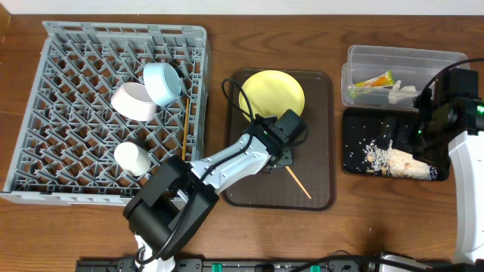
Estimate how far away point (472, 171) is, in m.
0.447
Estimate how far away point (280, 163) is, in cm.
80.9
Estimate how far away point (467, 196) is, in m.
0.446
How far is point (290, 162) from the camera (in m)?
0.805
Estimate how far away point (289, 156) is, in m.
0.808
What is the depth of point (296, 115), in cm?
69.3
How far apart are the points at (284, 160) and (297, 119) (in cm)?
14.8
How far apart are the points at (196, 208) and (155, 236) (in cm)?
7.2
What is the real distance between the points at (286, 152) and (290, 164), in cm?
2.9
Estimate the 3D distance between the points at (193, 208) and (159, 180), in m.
0.063
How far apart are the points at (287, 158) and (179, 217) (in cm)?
40.0
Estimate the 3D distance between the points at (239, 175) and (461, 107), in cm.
33.8
